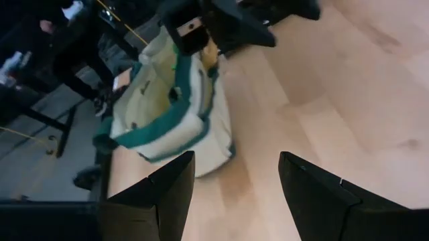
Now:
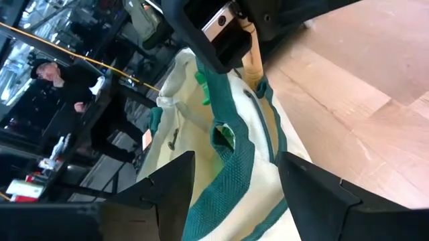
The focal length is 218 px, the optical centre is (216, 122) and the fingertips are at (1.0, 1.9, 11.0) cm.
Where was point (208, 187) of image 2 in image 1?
[159, 116]
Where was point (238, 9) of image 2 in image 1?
[203, 23]
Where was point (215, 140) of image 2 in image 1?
[170, 94]
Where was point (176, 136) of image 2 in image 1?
[147, 85]
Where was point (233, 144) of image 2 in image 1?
[179, 100]
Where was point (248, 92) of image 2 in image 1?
[201, 71]
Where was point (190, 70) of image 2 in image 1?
[170, 41]
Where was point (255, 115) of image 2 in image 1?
[198, 87]
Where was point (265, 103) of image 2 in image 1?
[210, 81]
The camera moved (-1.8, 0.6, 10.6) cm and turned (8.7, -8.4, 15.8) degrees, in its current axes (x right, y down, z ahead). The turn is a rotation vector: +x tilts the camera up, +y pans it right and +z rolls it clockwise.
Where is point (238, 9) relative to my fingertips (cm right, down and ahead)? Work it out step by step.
In image 1: (203, 23)
Lens distortion: small
Corrected for the turn = (203, 23) rotated by (-8.7, 8.4, -15.8) degrees = (214, 63)
Disparity in y = 63 - 9 = 54 px
Pixels from centre = 63 - 122 = -59 px
Depth = (focal length × move down - pixels from centre × move ahead) / disparity = (218 × 0.6 - (-59) × 10.6) / 54 = (130.8 - (-625.4)) / 54 = 756.2 / 54 = 14.0 cm
Right of the camera = (x - centre x) × depth / focal length = (238 - 216) × 14.0 / 218 = 1.4 cm
Down from the camera = (y - centre y) × depth / focal length = (9 - 122) × 14.0 / 218 = -7.3 cm
Offset = (right, down, depth) - fingertips = (1.4, -7.3, 14.0) - (1.0, 1.9, 11.0) = (0.4, -9.2, 3.0) cm
Between the fingers? no
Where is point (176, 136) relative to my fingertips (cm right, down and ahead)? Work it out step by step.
In image 1: (147, 85)
Lens distortion: small
Corrected for the turn = (147, 85) rotated by (-8.7, 8.4, -15.8) degrees = (178, 134)
Disparity in x = 178 - 176 = 2 px, too small to triangulate
Depth ≈ 21.8 cm
Right of the camera = (x - centre x) × depth / focal length = (176 - 216) × 21.8 / 218 = -4.0 cm
Down from the camera = (y - centre y) × depth / focal length = (136 - 122) × 21.8 / 218 = 1.4 cm
Offset = (right, down, depth) - fingertips = (-4.0, 1.4, 21.8) - (1.0, 1.9, 11.0) = (-5.0, -0.5, 10.8) cm
Between the fingers? no
